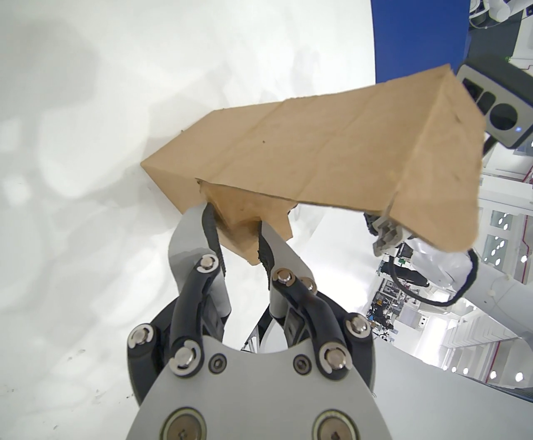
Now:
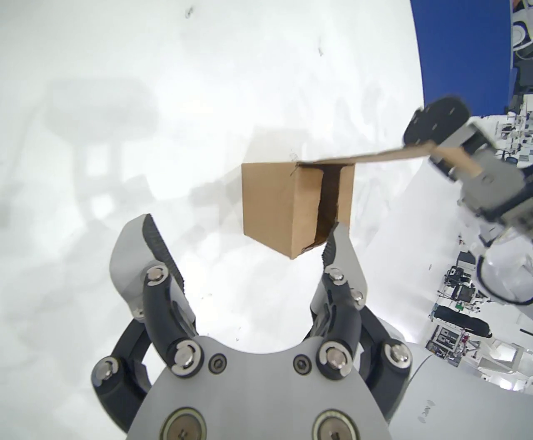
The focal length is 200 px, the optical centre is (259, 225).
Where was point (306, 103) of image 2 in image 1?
[199, 58]
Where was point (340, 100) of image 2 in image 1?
[260, 55]
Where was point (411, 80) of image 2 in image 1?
[359, 36]
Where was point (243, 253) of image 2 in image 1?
[125, 289]
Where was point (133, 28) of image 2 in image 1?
out of view
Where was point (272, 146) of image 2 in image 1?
[143, 129]
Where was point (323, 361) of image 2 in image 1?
on the gripper
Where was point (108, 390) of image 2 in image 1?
on the gripper
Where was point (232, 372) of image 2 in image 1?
on the gripper
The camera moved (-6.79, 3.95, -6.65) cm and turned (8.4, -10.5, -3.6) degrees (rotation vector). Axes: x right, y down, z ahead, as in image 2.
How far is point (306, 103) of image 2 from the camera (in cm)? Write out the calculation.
Match in image 1: (199, 58)
Lens distortion: too large to triangulate
Depth by eye ≈ 24.1 cm
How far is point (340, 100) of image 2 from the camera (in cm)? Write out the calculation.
Match in image 1: (260, 55)
Lens distortion: too large to triangulate
Depth by eye ≈ 27.3 cm
